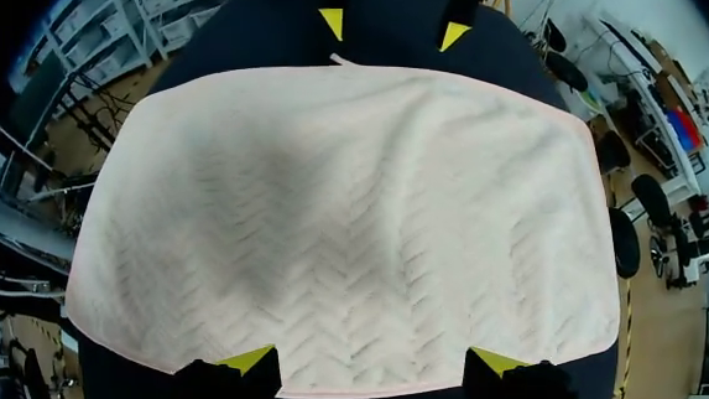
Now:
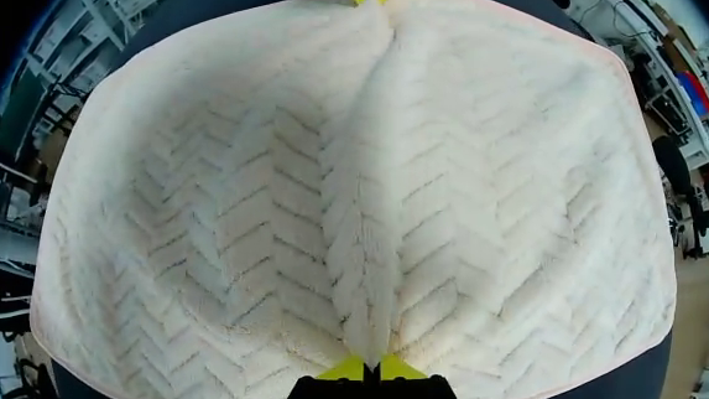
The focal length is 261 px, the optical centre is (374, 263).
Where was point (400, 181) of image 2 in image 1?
[403, 234]
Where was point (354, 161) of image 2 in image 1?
[376, 219]
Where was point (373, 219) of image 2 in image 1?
[386, 257]
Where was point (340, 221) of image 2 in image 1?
[367, 256]
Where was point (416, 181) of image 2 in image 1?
[412, 234]
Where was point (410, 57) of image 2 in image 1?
[415, 140]
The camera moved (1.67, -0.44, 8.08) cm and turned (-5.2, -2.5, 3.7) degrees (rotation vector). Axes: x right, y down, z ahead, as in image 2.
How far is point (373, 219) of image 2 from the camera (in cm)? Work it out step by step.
Match in image 1: (386, 257)
Lens distortion: small
Corrected for the turn = (386, 257) rotated by (5.2, 2.5, -3.7) degrees = (396, 232)
Parallax in x = 396 - 373 = 23 px
Pixels from centre = 396 - 374 = 22 px
Depth = (focal length * move right - pixels from centre * move ahead) / parallax = (261 * 1.67 - 22 * 8.08) / 23 = (435.87 - 177.76) / 23 = 258.11 / 23 = 11.2 cm
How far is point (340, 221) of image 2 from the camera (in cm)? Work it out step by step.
Match in image 1: (367, 256)
Lens distortion: small
Corrected for the turn = (367, 256) rotated by (5.2, 2.5, -3.7) degrees = (377, 232)
Parallax in x = 377 - 340 = 37 px
Pixels from centre = 377 - 374 = 3 px
Depth = (focal length * move right - pixels from centre * move ahead) / parallax = (261 * 1.67 - 3 * 8.08) / 37 = (435.87 - 24.24) / 37 = 411.63 / 37 = 11.1 cm
